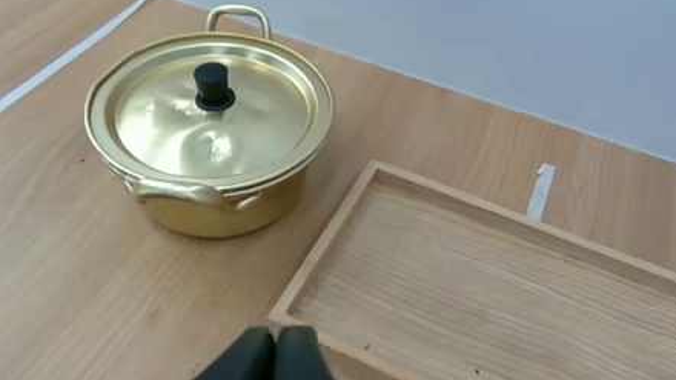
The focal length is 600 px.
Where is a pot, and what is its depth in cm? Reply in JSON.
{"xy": [211, 120], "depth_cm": 40.2}
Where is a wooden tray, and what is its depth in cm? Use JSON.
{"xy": [555, 346], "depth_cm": 38.0}
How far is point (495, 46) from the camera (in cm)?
52.4
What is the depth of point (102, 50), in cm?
57.5
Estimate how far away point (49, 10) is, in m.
0.61
